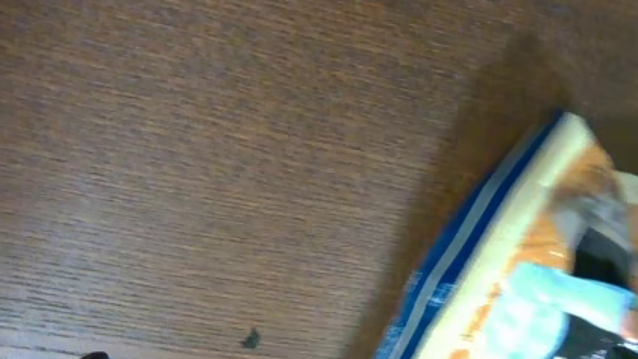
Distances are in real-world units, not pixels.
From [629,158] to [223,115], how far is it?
12.4 centimetres

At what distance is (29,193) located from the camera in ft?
0.521

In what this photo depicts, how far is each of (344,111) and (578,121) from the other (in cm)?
6.6

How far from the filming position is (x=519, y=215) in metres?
0.127

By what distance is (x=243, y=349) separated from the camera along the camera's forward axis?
0.175m

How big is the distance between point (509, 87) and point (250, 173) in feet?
0.266

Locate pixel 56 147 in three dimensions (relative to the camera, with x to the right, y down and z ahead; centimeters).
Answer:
(-7.7, -0.9, 15.3)

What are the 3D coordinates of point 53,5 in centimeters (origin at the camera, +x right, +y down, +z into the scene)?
(-7.1, -4.6, 14.0)

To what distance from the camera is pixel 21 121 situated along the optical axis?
5.96 inches

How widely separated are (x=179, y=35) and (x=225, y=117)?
0.025 m

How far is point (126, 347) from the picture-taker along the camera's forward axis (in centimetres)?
17.7

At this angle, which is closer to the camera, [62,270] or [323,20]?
[323,20]

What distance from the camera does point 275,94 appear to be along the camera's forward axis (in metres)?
0.145

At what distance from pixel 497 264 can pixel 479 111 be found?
0.150 ft

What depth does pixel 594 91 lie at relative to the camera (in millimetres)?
139

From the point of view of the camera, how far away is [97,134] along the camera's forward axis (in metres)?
0.151

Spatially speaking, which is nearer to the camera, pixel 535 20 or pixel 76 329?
pixel 535 20

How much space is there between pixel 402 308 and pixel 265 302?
46 millimetres

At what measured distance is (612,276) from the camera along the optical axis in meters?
0.127

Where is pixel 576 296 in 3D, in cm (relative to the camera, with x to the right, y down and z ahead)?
(7.0, 3.2, 12.6)

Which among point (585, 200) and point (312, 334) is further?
point (312, 334)
